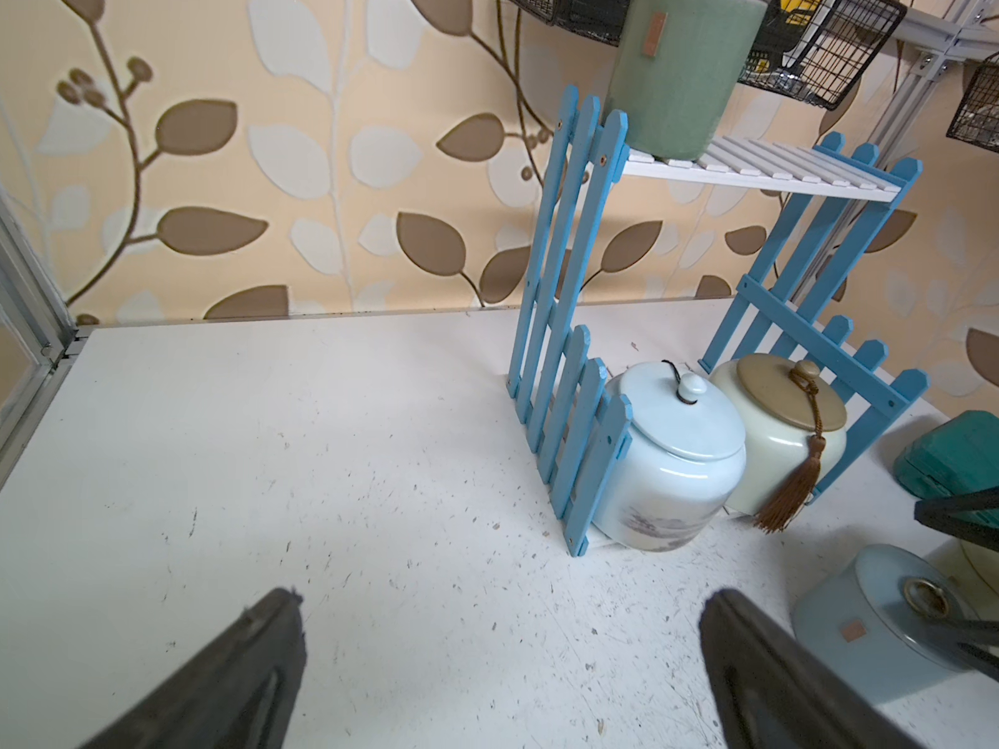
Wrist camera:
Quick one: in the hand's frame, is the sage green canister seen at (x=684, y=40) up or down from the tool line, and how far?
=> It's 13.9 centimeters up in the gripper's frame.
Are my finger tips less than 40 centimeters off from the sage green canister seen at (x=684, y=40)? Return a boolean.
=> true
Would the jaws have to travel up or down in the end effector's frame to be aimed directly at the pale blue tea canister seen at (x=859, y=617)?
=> It's down.
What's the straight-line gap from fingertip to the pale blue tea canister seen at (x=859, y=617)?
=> Looks like 33.8 centimeters.
